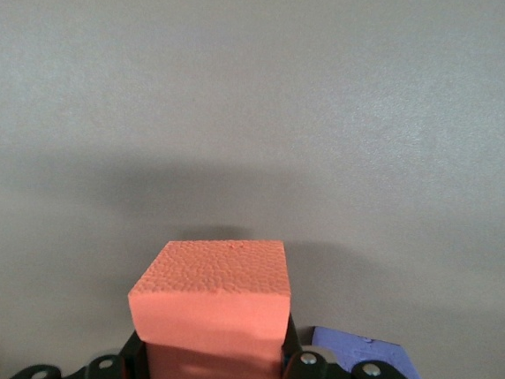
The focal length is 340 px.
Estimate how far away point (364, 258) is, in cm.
22.0
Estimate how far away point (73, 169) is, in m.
0.240
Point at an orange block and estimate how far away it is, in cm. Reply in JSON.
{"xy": [209, 303], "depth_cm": 12.1}
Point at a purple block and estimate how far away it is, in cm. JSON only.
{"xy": [353, 349], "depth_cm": 21.1}
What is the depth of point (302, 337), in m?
0.234
